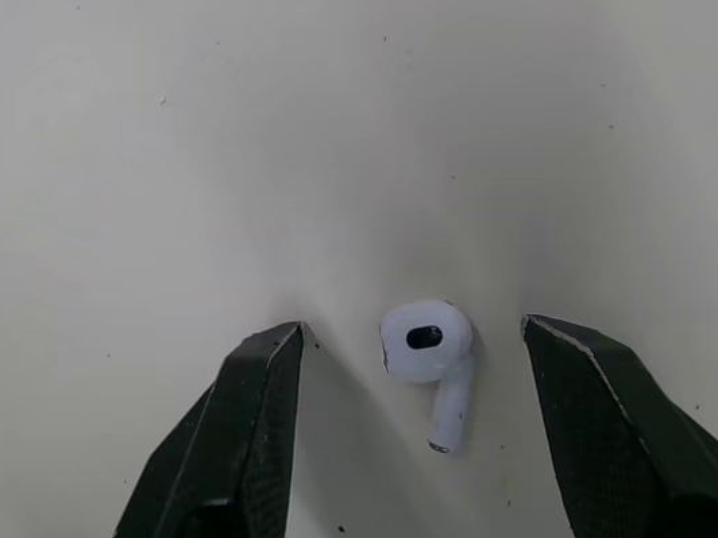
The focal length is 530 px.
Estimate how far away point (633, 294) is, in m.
0.102
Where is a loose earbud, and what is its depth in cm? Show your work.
Location: (424, 343)
Edge pixels: (398, 378), (472, 374)
Size in pixels = sqrt((472 - 398)**2 + (378 - 374)**2) = 74 px
Real size ~ 1.4 cm
Distance from the camera = focal length * real size / size in pixels = 530 * 1.4 / 74 = 10.0 cm
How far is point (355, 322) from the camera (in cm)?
10.4
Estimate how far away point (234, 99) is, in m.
0.099
